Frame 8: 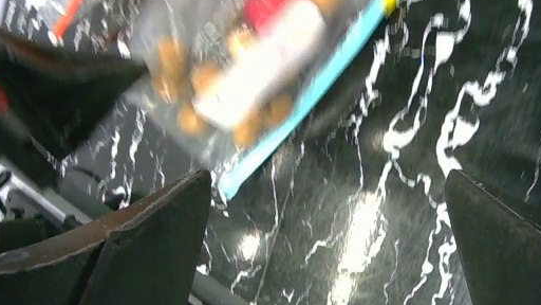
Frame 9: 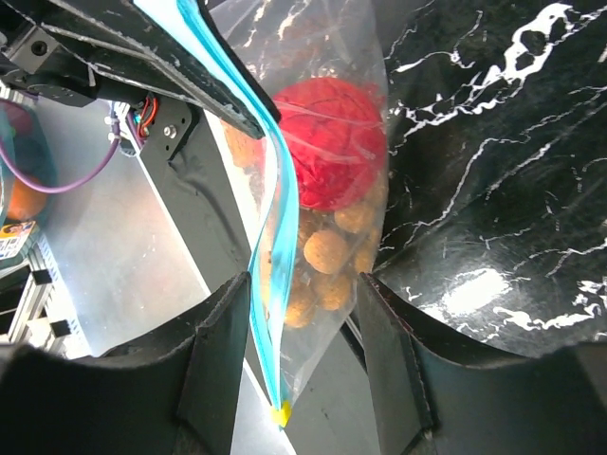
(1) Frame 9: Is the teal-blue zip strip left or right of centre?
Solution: left
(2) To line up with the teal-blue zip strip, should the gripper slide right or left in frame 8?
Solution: right
